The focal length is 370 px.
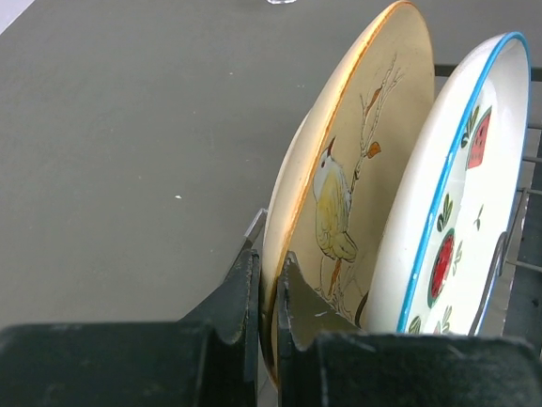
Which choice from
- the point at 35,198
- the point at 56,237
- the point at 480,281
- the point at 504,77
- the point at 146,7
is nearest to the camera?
the point at 504,77

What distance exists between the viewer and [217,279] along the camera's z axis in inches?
12.56

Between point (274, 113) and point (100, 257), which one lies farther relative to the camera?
point (274, 113)

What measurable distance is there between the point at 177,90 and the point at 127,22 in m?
0.165

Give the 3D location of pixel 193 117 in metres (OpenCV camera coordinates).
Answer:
(-0.087, -0.095, 0.410)

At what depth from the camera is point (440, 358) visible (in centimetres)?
3.1

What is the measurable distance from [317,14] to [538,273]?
0.374 metres

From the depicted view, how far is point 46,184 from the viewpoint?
15.42 inches

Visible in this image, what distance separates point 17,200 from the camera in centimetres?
38.6

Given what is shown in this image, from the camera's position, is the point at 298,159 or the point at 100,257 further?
the point at 100,257

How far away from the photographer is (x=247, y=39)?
18.07 inches

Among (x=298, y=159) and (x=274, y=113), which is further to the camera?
(x=274, y=113)

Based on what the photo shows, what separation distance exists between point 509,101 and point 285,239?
0.517 ft

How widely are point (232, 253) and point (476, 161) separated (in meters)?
0.208

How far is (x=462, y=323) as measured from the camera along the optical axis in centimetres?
20.7

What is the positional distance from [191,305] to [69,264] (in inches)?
5.14

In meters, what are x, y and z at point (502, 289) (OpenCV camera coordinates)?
(0.182, 0.067, 0.287)

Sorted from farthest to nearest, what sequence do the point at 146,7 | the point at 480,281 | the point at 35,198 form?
1. the point at 146,7
2. the point at 35,198
3. the point at 480,281

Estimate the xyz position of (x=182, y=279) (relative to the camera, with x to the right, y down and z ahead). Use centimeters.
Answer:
(-7.9, 6.8, 32.3)

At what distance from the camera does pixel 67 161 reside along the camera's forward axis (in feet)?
1.323

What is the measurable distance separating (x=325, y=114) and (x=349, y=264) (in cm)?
8.7

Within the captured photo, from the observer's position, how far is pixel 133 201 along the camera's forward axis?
0.368 m

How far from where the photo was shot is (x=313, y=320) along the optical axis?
0.079 meters
